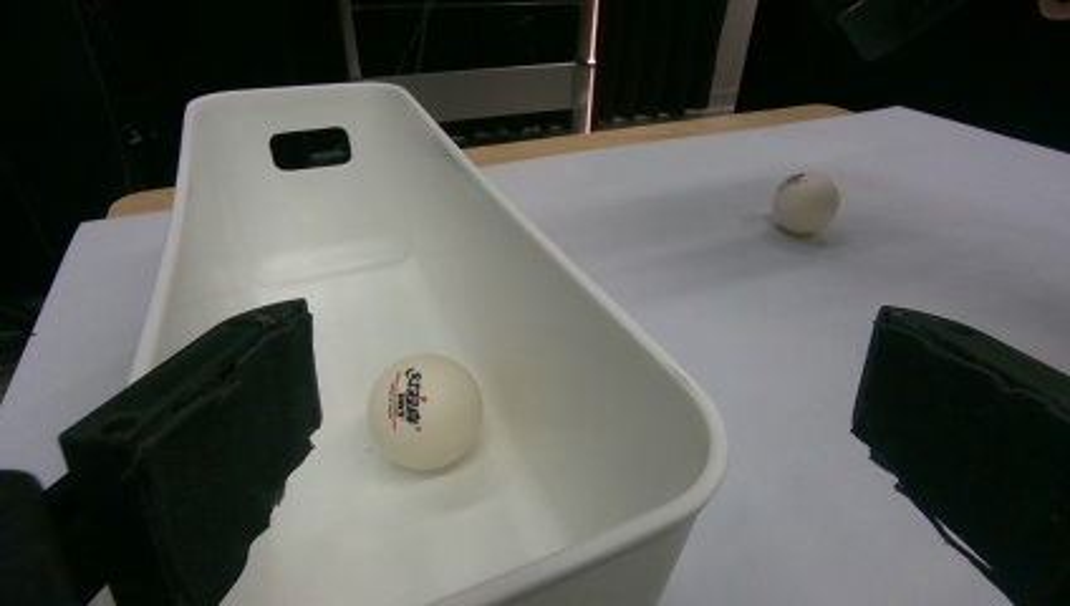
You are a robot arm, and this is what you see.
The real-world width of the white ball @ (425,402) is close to 38 mm.
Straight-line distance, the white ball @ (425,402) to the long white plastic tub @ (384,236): 168 mm.
